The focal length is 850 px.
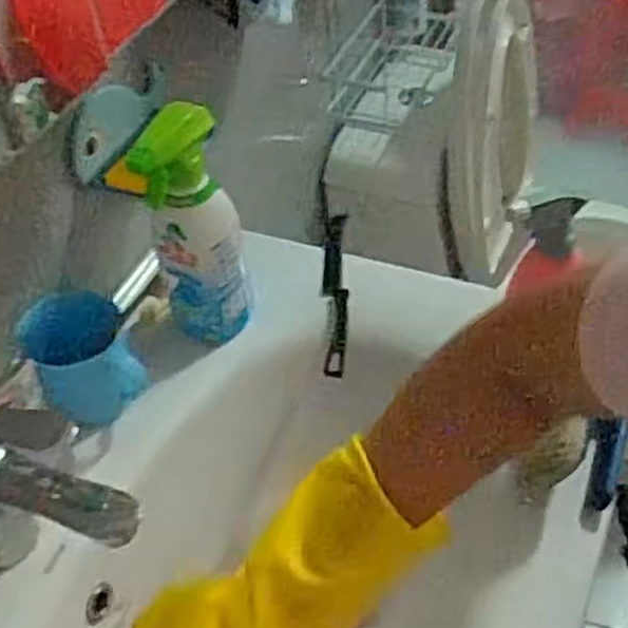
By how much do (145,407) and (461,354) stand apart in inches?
14.70

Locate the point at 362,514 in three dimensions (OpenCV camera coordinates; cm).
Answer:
(2.7, 11.1, 47.0)

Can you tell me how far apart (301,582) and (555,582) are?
0.261 m

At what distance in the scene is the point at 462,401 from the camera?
468mm

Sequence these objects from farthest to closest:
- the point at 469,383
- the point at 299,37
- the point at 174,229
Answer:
the point at 299,37 > the point at 174,229 > the point at 469,383

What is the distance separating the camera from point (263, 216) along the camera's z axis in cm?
145.2

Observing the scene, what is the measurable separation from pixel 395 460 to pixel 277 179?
0.997 m

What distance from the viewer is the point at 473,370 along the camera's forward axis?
18.36 inches

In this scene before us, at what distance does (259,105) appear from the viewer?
1.323 meters

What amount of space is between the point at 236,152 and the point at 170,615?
968mm

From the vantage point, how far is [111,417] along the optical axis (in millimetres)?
733

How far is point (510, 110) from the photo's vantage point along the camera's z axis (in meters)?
1.340

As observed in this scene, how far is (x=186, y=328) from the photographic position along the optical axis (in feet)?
2.538

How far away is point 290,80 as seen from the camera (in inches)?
51.70

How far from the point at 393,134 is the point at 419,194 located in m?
0.108

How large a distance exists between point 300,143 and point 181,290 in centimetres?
69.1

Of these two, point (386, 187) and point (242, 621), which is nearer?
point (242, 621)

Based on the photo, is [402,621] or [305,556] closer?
[305,556]

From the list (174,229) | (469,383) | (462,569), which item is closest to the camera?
(469,383)

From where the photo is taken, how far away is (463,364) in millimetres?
467

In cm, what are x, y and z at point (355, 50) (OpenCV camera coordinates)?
(6.5, -41.5, 133.7)

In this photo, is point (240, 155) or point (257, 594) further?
point (240, 155)

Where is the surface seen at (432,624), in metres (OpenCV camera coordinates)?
(0.089, 0.233, 0.635)
